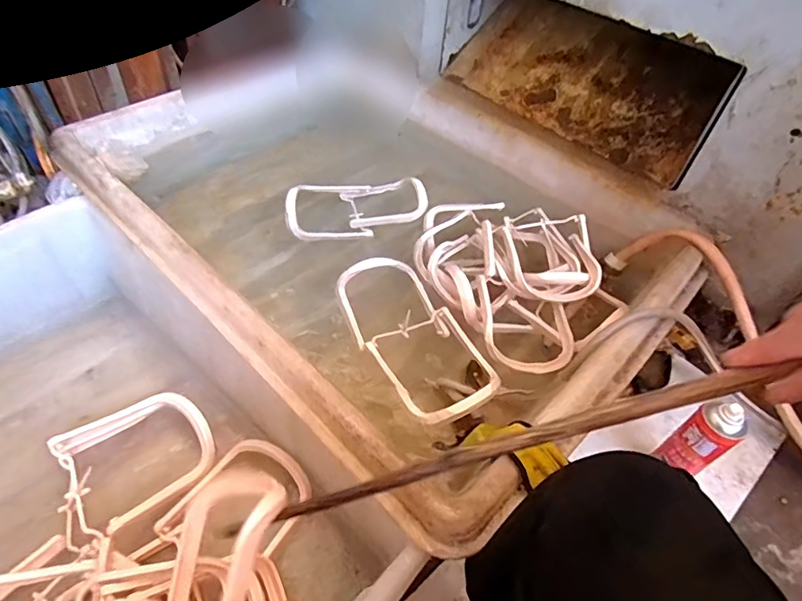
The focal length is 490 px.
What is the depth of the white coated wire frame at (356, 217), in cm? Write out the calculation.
Opposite edges: (284, 215), (428, 205)
Physical span ≈ 30.5 cm
Apparent span = √((428 − 284)² + (215 − 205)²) = 144 px
Distance = focal length × physical span / apparent span = 490 × 30.5 / 144 = 103.8 cm
